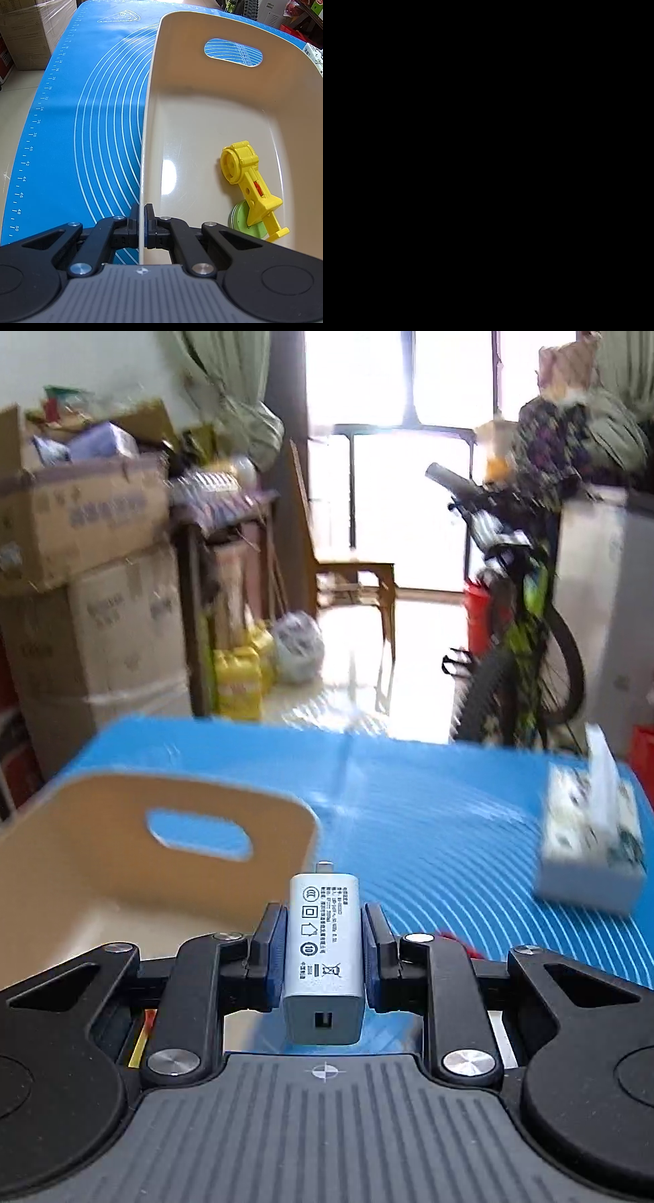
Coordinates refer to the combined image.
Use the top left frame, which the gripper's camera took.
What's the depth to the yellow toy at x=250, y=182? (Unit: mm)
196 mm
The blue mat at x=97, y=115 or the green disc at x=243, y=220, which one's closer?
The green disc
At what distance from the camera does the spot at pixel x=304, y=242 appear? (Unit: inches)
7.6 in
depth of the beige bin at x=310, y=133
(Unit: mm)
210 mm
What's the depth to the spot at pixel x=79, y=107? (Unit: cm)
25.2 cm
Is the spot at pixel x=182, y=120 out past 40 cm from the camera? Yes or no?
No
